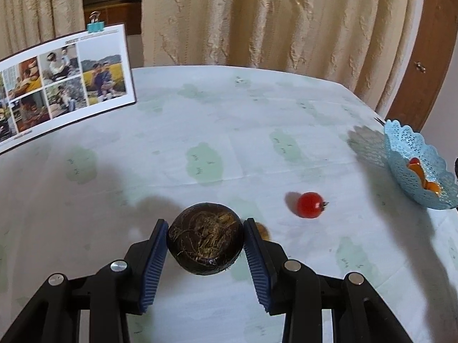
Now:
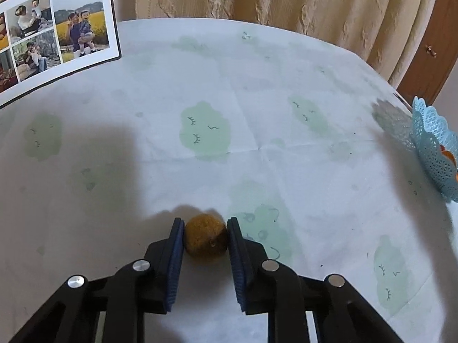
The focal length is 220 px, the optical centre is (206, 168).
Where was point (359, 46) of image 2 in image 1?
[347, 74]
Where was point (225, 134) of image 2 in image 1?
[219, 167]
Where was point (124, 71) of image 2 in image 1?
[140, 115]
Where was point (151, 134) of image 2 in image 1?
[166, 167]
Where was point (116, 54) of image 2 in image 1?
[132, 99]
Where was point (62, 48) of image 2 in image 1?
[88, 93]
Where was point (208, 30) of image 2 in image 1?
[206, 76]
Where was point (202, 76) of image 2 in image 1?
[202, 121]
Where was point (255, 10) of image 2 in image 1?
[249, 51]
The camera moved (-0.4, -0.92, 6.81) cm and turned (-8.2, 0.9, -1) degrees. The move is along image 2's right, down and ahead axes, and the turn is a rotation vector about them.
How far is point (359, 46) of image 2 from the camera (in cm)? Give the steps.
In image 1: (347, 74)
Lens distortion: too large to triangulate
Depth ≈ 61.6 cm
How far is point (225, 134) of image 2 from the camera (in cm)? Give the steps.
In image 1: (219, 167)
Lens distortion: small
Corrected for the turn = (219, 167) rotated by (8.2, -0.9, 1) degrees = (216, 135)
Parallax in x = 216 - 225 = -9 px, too small to triangulate
Depth ≈ 18.3 cm
